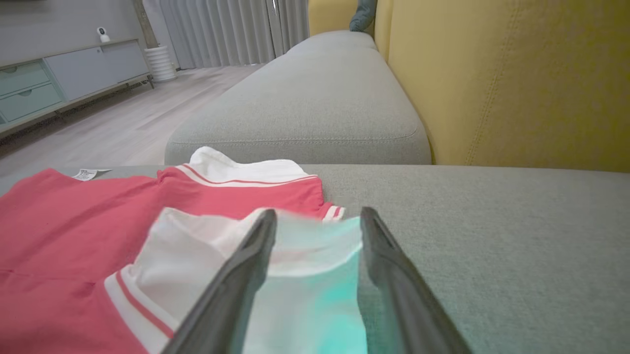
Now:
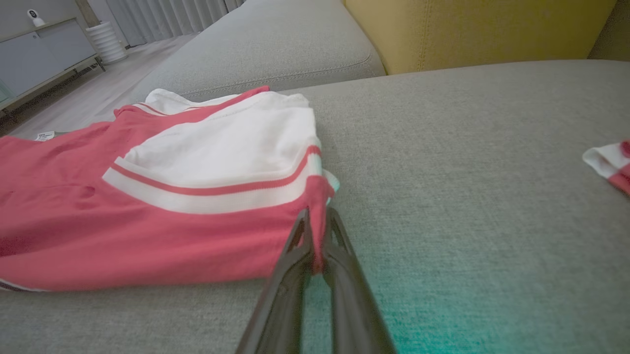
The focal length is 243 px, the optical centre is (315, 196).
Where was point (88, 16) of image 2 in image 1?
[149, 39]
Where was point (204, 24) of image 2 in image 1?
[250, 59]
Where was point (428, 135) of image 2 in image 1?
[515, 293]
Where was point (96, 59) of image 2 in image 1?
[148, 76]
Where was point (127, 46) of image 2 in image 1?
[178, 68]
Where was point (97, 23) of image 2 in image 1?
[155, 46]
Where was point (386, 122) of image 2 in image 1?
[459, 258]
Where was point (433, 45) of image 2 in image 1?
[490, 135]
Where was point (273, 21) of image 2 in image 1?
[320, 77]
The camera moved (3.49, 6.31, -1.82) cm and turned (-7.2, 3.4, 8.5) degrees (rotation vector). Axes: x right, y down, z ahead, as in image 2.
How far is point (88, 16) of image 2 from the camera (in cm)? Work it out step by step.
Match in image 1: (149, 39)
Lens distortion: too large to triangulate
Estimated depth ≈ 237.3 cm
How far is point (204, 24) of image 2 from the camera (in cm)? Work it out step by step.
Match in image 1: (250, 59)
Lens distortion: small
Corrected for the turn = (250, 59) rotated by (7.2, -3.4, -8.5) degrees = (204, 26)
Parallax in y = 26 - 24 = 2 px, too small to triangulate
Estimated depth ≈ 299.5 cm
